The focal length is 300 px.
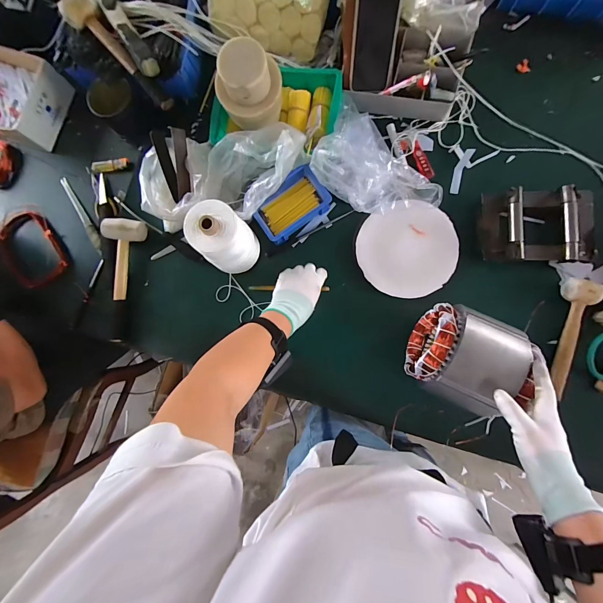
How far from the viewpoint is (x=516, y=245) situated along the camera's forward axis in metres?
0.566

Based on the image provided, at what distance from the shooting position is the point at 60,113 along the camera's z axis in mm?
703

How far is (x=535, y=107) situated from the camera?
63.7 cm

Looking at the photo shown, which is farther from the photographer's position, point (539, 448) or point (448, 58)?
point (448, 58)

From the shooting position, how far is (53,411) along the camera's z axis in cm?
92.0

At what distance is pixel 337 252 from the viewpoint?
640 millimetres

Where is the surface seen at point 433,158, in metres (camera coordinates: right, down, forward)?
(0.280, -0.303, 0.636)

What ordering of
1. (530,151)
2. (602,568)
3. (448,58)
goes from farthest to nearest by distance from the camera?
(530,151)
(448,58)
(602,568)

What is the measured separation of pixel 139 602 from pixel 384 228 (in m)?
0.619

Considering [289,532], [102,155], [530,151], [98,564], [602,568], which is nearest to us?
[98,564]

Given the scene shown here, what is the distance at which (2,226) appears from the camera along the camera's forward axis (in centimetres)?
70.1

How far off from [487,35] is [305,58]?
402 millimetres

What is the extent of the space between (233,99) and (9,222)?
0.612 meters

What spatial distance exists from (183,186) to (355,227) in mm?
360

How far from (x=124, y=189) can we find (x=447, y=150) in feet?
2.352

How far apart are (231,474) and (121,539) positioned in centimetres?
10.1

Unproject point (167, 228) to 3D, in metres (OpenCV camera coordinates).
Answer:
(-0.296, -0.161, 0.664)

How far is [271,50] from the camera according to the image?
631 mm

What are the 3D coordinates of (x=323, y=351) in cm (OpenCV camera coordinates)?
(4.5, 10.4, 62.4)

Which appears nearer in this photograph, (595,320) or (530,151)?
(595,320)

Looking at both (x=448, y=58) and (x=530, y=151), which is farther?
(x=530, y=151)

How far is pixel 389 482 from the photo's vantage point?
33.8 centimetres

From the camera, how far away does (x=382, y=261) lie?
0.616 meters
